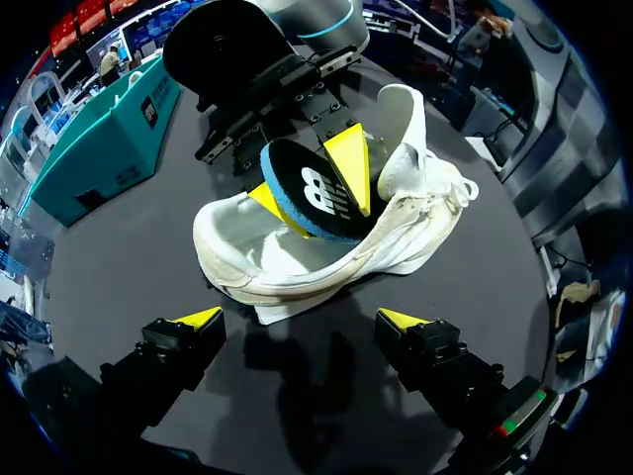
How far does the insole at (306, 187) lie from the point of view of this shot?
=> About 10.2 cm
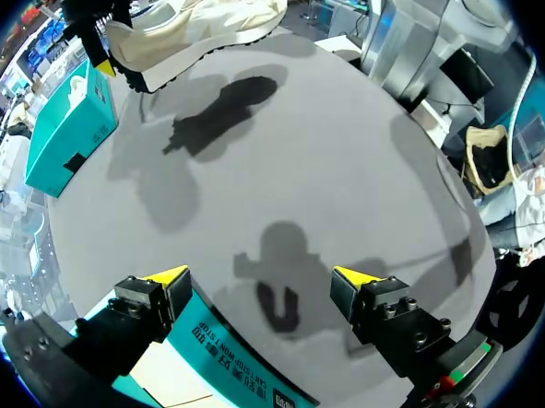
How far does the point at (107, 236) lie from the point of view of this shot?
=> About 28.6 cm
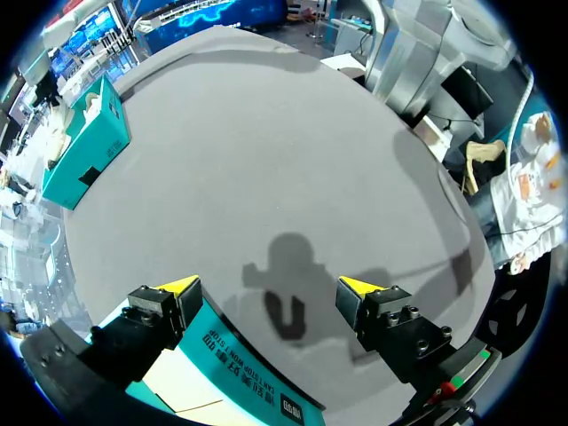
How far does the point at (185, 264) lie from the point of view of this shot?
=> About 28.6 cm
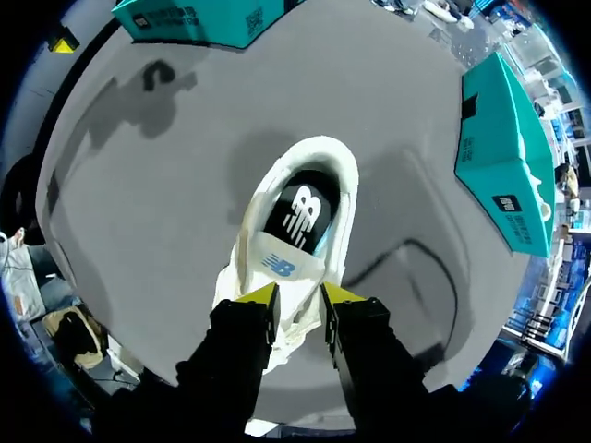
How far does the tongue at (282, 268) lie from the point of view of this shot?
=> About 13.5 cm
